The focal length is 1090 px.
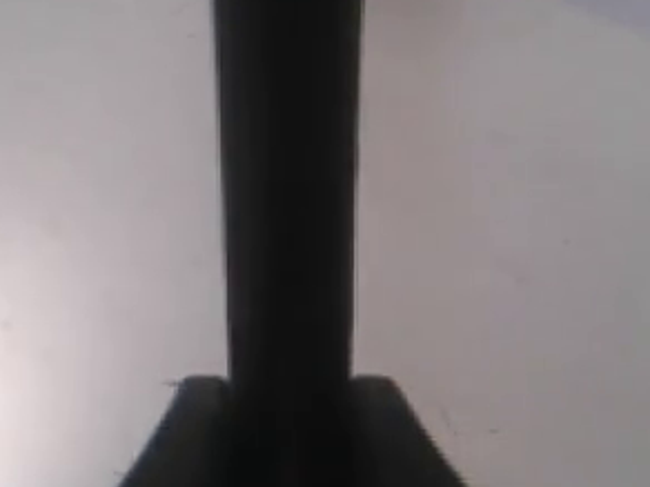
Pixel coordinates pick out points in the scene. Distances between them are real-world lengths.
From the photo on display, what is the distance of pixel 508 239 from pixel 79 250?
73mm

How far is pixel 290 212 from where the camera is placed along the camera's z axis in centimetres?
9.8

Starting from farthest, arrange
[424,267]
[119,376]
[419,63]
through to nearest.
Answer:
[119,376] → [424,267] → [419,63]

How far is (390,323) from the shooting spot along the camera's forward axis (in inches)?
7.39

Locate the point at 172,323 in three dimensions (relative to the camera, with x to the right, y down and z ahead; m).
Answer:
(-0.028, 0.014, 0.198)

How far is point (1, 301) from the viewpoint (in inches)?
7.95

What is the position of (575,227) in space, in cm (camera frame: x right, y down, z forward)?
(3.7, -0.2, 16.3)

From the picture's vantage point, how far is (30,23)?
152 millimetres

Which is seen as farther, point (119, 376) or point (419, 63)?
point (119, 376)

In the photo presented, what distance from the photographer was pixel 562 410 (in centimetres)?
19.7

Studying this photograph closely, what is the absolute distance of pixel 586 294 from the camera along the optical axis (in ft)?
0.570

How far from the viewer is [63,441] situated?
236 millimetres

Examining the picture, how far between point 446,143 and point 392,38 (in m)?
0.019

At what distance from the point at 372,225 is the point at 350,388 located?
0.062 m

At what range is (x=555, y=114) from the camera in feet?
0.486

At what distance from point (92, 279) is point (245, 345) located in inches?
3.69

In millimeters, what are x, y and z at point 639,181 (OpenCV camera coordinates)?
(44, -9, 155)

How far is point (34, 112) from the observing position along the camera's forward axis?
0.164 m

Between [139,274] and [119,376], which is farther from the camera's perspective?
[119,376]

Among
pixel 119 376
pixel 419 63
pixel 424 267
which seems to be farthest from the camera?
pixel 119 376

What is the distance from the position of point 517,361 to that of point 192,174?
6.4 cm

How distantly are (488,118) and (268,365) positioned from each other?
0.061 meters
